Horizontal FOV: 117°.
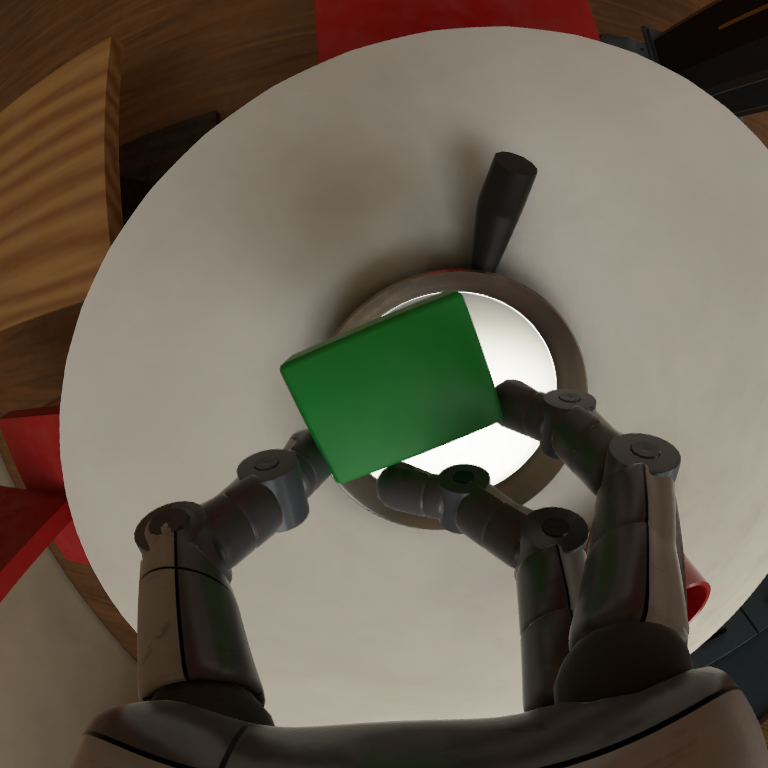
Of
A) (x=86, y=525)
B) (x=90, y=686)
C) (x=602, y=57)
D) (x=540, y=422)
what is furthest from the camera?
(x=90, y=686)

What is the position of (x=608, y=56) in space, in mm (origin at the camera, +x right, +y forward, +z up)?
(153, 153, 223)

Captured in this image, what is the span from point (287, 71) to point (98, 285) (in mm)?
889

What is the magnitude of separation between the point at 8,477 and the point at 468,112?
2209 millimetres

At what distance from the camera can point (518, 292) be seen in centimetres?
19.4

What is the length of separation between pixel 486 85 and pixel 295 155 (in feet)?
0.401

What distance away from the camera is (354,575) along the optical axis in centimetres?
29.1

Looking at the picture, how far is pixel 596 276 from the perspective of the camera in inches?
8.19

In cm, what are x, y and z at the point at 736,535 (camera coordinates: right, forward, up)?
(45.4, 30.4, -19.5)

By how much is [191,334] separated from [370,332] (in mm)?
168

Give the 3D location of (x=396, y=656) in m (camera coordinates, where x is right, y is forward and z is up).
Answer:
(0.014, 0.341, -0.301)

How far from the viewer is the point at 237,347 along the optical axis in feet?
0.735

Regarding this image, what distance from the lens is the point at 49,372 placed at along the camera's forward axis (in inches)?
38.56

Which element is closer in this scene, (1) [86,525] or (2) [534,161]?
(2) [534,161]

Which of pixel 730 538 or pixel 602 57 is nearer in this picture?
pixel 602 57

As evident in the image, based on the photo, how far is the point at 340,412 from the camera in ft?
0.364

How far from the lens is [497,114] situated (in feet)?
0.576

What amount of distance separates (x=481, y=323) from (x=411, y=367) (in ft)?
0.399

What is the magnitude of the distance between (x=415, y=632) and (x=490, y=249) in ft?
1.154

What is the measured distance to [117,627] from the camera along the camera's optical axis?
4.977 ft

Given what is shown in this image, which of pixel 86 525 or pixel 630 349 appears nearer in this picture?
pixel 630 349

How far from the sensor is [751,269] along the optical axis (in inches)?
7.82

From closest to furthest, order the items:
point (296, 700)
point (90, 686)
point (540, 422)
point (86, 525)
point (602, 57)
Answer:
point (540, 422) < point (602, 57) < point (86, 525) < point (296, 700) < point (90, 686)
